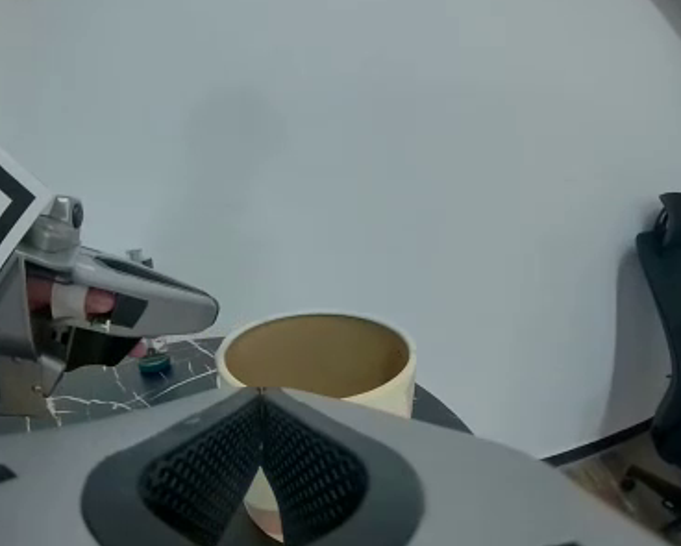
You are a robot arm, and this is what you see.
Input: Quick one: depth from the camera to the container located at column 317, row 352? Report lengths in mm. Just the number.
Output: 339
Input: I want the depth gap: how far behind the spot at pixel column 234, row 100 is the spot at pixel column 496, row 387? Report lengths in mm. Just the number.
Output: 190
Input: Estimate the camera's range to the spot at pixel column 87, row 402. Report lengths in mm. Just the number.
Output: 355
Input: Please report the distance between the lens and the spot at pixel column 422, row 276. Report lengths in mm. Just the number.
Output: 754
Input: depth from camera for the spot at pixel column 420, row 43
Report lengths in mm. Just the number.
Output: 627
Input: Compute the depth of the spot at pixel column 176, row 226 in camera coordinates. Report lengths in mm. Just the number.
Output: 687
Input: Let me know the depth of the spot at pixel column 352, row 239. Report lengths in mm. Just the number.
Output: 728
